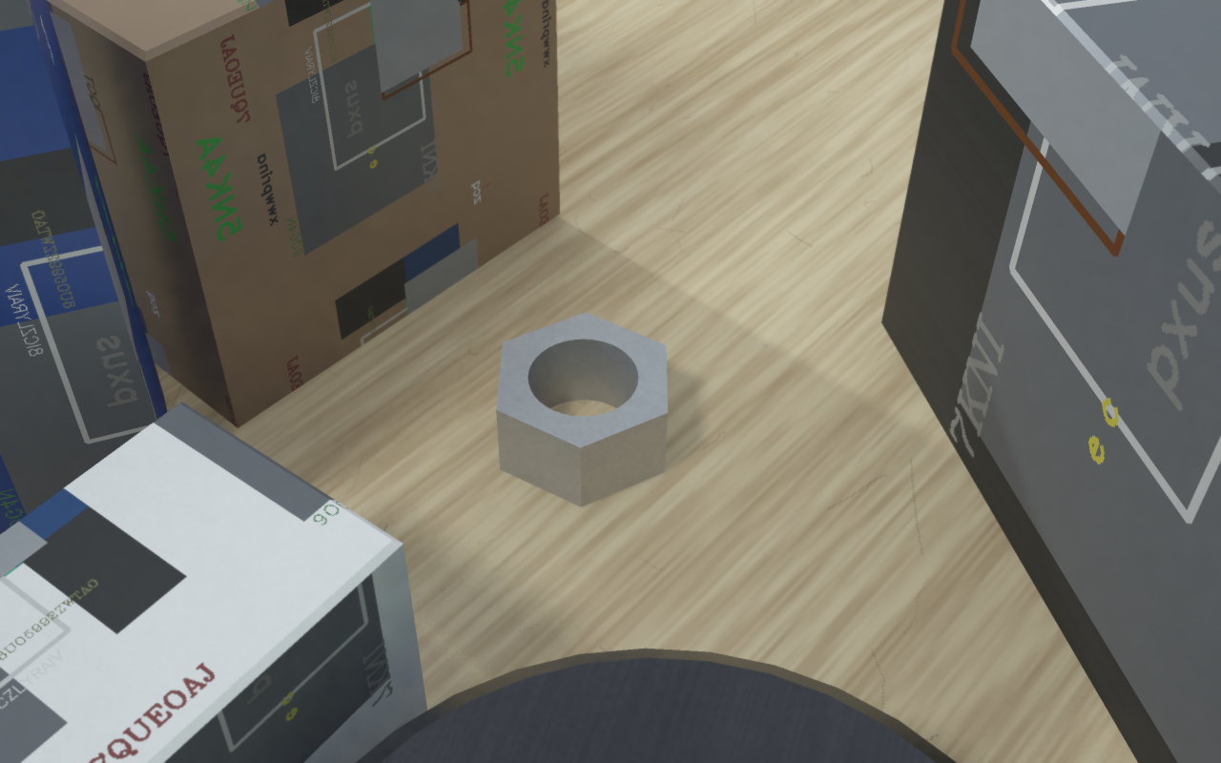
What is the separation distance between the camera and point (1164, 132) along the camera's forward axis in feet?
0.513

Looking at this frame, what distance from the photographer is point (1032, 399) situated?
197 mm

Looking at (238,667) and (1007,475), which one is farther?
(1007,475)

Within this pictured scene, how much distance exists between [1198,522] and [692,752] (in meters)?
0.065

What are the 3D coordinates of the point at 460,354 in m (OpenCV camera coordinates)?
(-0.025, -0.005, 0.240)

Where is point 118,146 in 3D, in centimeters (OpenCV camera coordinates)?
(-6.9, -3.3, 19.9)

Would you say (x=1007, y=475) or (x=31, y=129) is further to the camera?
(x=1007, y=475)

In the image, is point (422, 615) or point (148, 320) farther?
point (148, 320)

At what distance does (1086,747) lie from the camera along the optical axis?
0.188 metres

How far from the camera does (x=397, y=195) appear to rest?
22.9cm

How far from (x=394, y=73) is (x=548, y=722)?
0.108 meters

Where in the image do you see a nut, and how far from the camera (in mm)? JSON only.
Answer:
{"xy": [580, 373], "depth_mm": 228}

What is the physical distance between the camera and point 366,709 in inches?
6.53

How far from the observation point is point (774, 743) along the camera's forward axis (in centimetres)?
14.8

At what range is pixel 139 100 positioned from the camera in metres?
0.186

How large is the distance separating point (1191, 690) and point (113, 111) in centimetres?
15.8

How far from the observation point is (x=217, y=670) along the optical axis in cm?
14.3

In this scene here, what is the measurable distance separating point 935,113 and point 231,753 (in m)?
0.134
